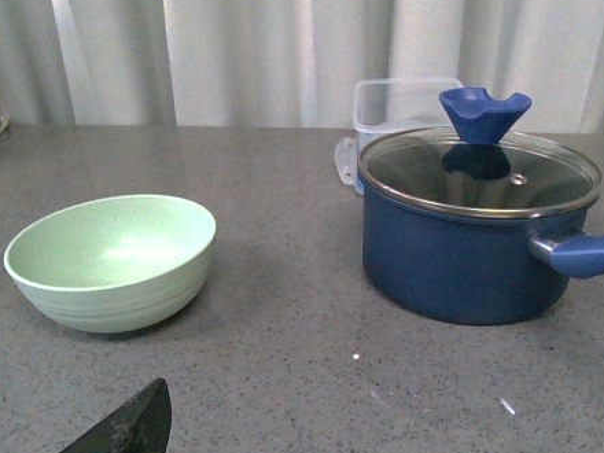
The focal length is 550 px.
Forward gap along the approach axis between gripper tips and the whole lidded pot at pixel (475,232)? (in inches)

9.0 in

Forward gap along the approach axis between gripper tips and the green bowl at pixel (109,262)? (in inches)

11.6 in

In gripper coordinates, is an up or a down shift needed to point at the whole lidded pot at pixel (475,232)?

down

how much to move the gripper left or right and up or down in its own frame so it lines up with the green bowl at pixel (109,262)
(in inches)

left by 7.4 in; down by 5.4 in

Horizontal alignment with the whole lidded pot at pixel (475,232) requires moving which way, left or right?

right

